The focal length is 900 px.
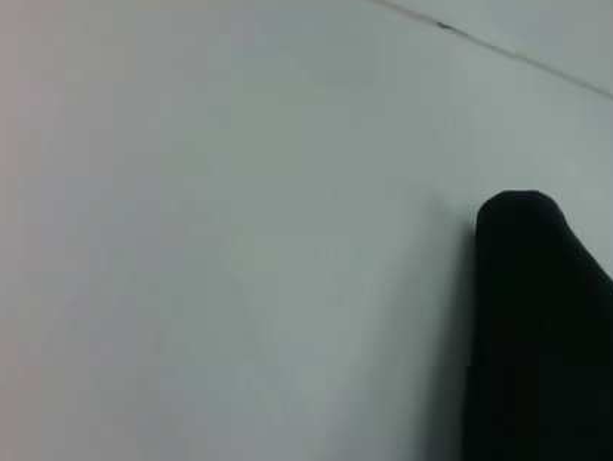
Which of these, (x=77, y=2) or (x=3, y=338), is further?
(x=77, y=2)

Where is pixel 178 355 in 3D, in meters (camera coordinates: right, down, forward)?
(-0.031, 0.030, 0.215)

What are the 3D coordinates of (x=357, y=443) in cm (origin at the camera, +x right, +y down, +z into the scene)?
(1.3, 5.6, 23.6)

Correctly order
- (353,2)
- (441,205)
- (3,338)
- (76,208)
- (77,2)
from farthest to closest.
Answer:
(353,2) → (441,205) → (77,2) → (76,208) → (3,338)

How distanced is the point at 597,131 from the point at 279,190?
0.36 m

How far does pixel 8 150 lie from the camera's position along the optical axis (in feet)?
0.73

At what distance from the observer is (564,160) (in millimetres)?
505

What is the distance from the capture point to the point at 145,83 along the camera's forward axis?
0.28m

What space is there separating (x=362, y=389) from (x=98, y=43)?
0.13 metres

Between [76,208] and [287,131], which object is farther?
[287,131]

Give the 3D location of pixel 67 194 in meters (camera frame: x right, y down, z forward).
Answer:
(-0.060, -0.009, 0.227)

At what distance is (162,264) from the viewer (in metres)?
0.23

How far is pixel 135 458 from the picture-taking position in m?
0.19

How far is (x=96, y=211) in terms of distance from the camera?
230mm

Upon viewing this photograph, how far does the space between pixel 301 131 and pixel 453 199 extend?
8.2 centimetres

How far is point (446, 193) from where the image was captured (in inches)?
14.74

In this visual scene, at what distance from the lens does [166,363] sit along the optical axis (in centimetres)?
21.1

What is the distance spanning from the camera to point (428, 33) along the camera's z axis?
493 mm

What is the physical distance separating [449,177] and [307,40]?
8.4 cm

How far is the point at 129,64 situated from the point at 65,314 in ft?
0.36

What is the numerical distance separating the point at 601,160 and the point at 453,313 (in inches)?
10.96

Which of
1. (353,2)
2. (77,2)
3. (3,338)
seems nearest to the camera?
(3,338)

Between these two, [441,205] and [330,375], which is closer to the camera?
[330,375]
